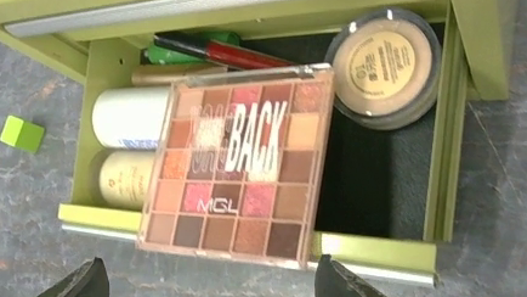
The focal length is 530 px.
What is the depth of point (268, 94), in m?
0.283
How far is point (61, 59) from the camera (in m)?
0.346
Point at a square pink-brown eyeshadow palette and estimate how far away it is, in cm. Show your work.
Pixel: (242, 149)
Endpoints: (222, 257), (250, 72)
Apparent size = sqrt((250 - 222)**2 + (257 - 72)**2) = 187 px
Real size ~ 10.3 cm
Distance = focal length * real size / apparent size = 530 * 10.3 / 187 = 29.2 cm
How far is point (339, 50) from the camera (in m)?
0.291
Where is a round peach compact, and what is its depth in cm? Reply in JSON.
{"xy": [384, 51], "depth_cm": 27.7}
